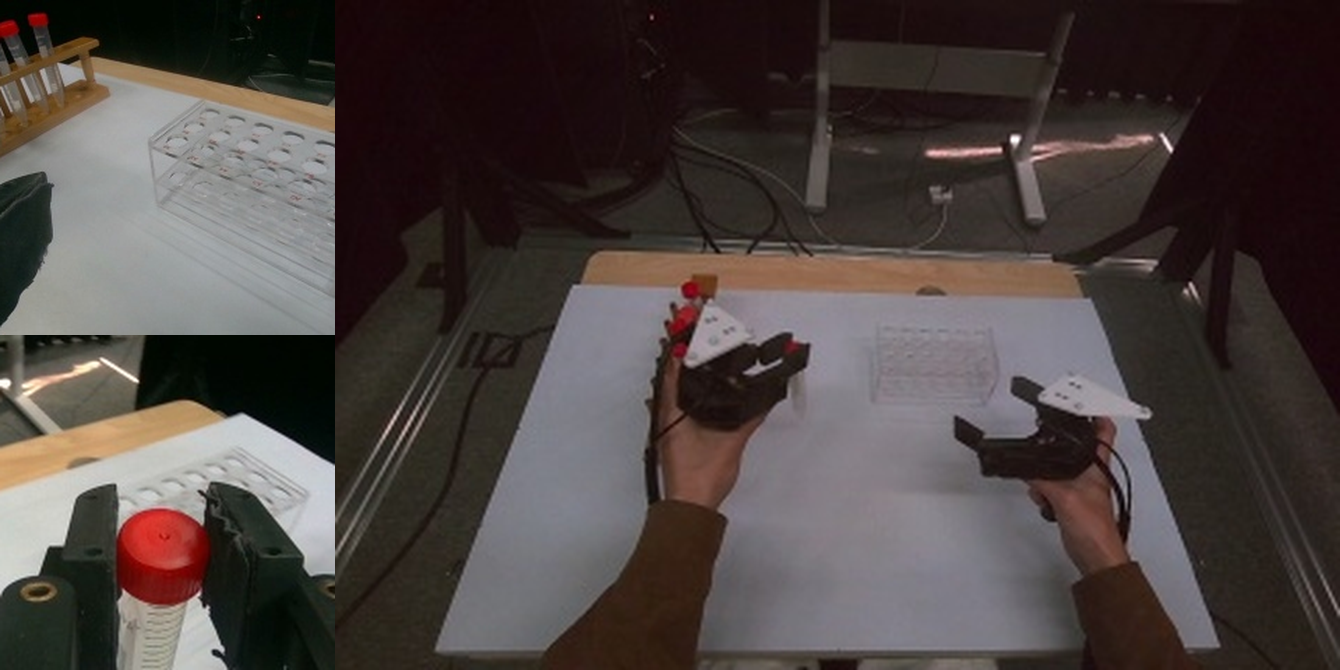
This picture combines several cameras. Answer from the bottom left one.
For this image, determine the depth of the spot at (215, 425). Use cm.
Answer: roughly 58.4 cm
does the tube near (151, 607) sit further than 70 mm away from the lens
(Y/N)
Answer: Y
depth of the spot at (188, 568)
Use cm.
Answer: roughly 8.8 cm
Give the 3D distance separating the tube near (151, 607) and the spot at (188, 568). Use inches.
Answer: roughly 0.5 in
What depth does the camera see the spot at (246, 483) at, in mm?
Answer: roughly 365 mm
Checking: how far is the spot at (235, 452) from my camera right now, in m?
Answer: roughly 0.395 m
